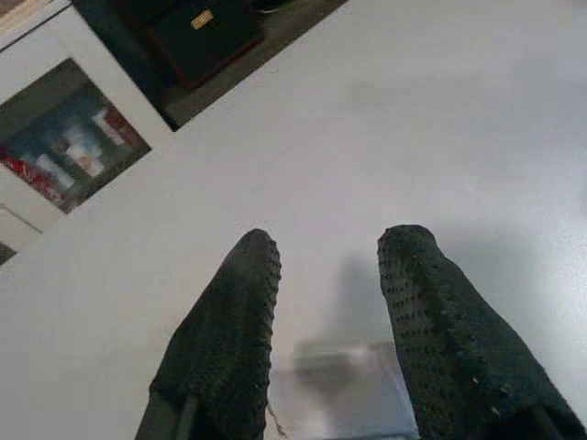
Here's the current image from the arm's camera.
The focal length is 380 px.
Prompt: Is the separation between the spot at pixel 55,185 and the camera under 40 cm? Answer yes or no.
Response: no

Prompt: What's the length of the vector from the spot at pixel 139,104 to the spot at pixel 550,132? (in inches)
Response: Straight line: 31.3 in.

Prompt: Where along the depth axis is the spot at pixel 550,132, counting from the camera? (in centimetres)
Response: Estimated at 21.8 cm.

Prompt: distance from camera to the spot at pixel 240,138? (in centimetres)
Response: Roughly 38.2 cm from the viewpoint.

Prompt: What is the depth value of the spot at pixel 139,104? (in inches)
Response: It's 31.9 in away.

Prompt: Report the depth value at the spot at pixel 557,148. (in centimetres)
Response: 20.9 cm from the camera.

